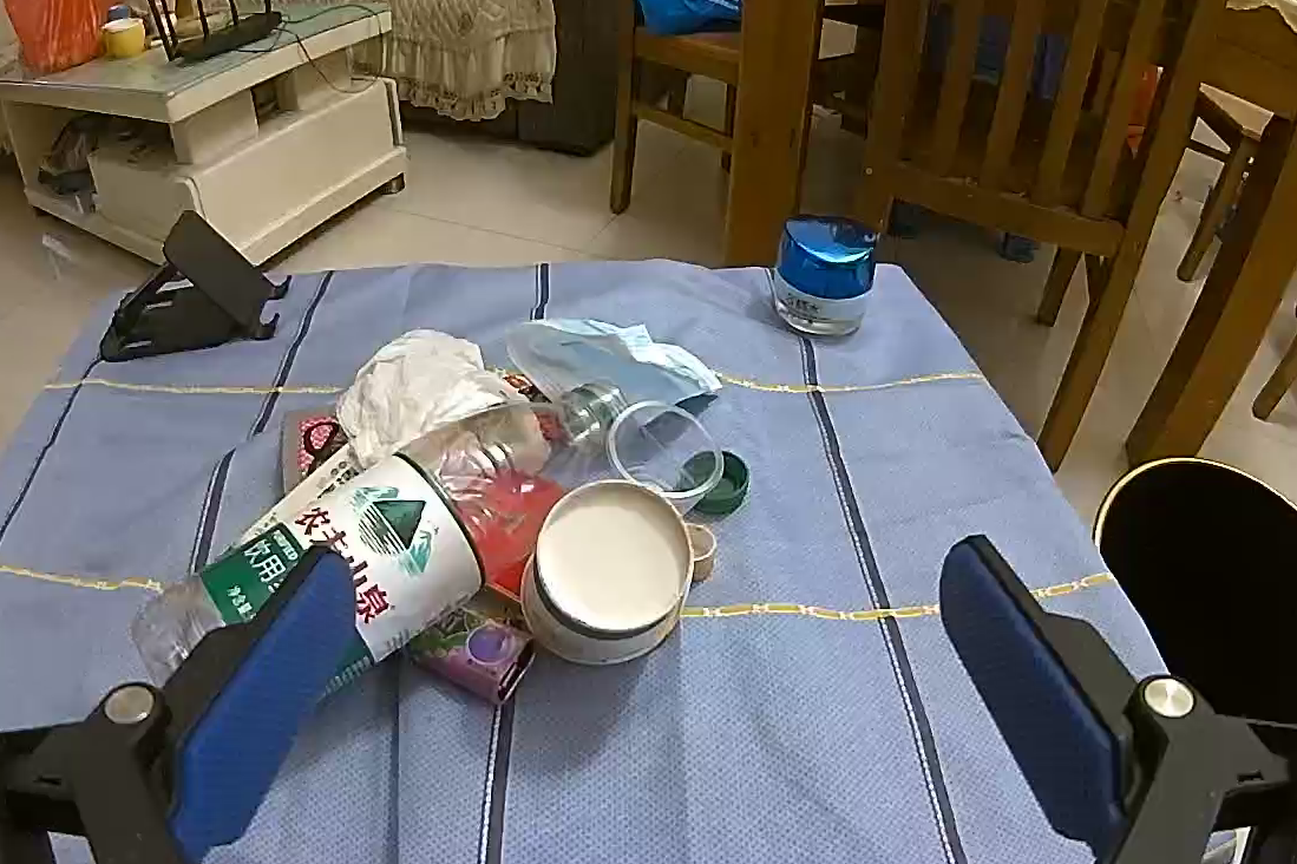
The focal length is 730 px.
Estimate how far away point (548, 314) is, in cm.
46.0
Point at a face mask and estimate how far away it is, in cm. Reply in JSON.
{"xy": [615, 354], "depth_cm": 34.9}
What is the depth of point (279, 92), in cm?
135.1
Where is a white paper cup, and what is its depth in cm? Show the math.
Position in the image: (609, 574)
Opposite edges: (534, 548), (685, 600)
Size in pixels = sqrt((685 - 534)^2 + (600 - 548)^2) = 160 px
True size: about 5.2 cm
Distance from the camera = focal length * true size / size in pixels = 730 * 5.2 / 160 = 23.7 cm
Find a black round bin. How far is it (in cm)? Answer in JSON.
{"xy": [1229, 586], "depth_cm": 40.8}
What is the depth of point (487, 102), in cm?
171.6
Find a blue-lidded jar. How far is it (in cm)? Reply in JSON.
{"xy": [824, 277], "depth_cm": 44.2}
